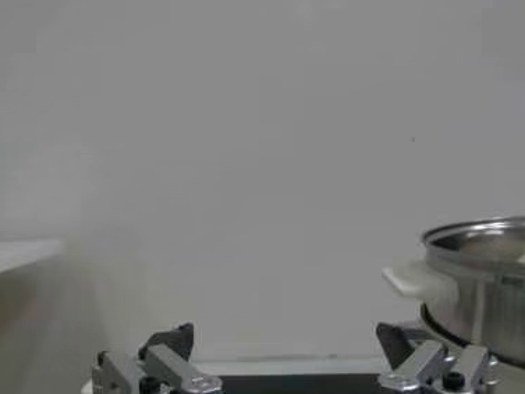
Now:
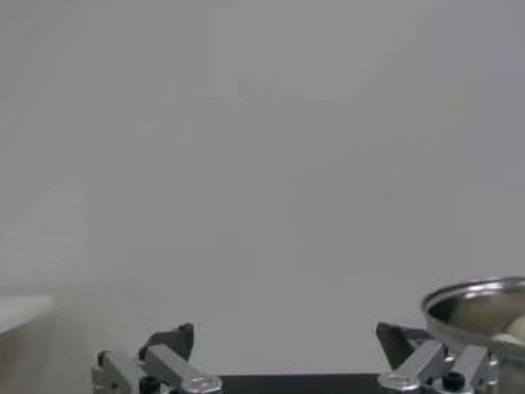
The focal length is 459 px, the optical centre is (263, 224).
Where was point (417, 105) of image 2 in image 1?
[426, 46]
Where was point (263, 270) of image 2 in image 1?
[269, 216]
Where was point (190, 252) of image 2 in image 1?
[195, 198]
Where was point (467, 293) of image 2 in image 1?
[469, 232]
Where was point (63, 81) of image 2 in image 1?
[67, 24]
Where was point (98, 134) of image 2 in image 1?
[103, 78]
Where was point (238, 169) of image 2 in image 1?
[244, 113]
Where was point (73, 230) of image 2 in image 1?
[80, 176]
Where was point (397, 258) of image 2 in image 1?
[403, 203]
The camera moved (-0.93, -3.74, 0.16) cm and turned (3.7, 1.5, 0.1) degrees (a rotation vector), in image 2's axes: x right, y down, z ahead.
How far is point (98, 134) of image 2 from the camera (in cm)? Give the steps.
Same point in image 1: (103, 78)
Lens distortion: small
With the camera's turn undone = (103, 78) rotated by (-3.7, -1.5, -0.1) degrees = (92, 109)
Shift in y = 109 - 134 = -25 px
Pixels from centre = 109 - 224 = -115 px
Depth = (focal length · move down - pixels from centre · move ahead) / shift = (459 · (-3.74) - (-115) · 0.16) / (-25) = (-1716.66 - (-18.4)) / (-25) = -1698.26 / (-25) = 67.9 cm
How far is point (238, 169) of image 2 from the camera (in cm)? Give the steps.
Same point in image 1: (244, 113)
Lens distortion: small
With the camera's turn undone = (244, 113) rotated by (-3.7, -1.5, -0.1) degrees = (232, 144)
Shift in y = 144 - 169 = -25 px
Pixels from centre = 144 - 224 = -80 px
Depth = (focal length · move down - pixels from centre · move ahead) / shift = (459 · (-3.74) - (-80) · 0.16) / (-25) = (-1716.66 - (-12.8)) / (-25) = -1703.86 / (-25) = 68.2 cm
